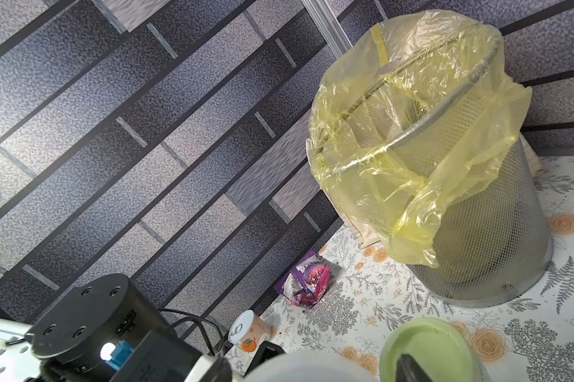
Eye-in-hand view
Question: Is the gripper's left side, from the camera's view, the side facing the lime-lidded jar?
Answer: no

Question: Is it true that the lime-lidded jar is anywhere but the right half of the image?
Answer: no

